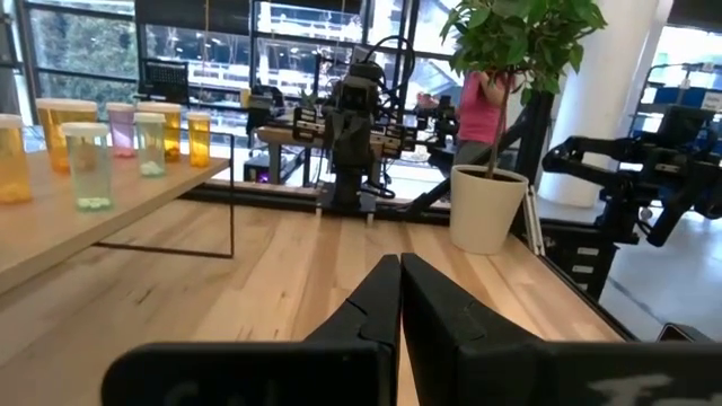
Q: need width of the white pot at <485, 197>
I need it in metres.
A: Approximately 0.105m
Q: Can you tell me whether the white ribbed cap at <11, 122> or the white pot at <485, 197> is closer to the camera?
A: The white ribbed cap
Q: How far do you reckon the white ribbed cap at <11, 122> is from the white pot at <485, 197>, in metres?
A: Approximately 0.561m
